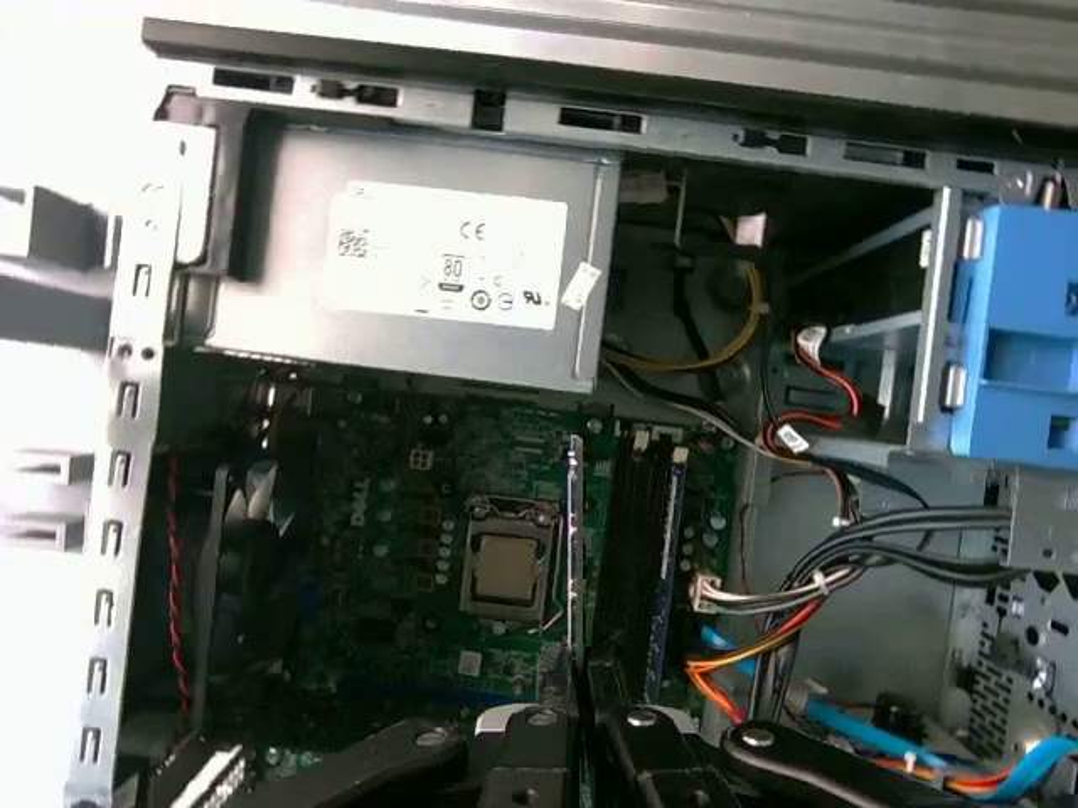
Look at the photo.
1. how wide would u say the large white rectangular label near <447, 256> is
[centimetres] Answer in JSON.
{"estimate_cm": 4.2}
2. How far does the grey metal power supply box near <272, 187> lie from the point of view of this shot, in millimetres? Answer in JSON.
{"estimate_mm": 221}
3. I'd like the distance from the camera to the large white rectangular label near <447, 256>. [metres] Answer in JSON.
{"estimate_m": 0.222}
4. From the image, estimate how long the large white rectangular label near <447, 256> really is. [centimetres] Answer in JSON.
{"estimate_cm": 7.8}
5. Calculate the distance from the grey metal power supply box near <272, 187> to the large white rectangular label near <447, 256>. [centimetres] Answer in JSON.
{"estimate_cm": 6.3}
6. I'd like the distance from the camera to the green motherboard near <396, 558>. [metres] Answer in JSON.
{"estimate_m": 0.365}
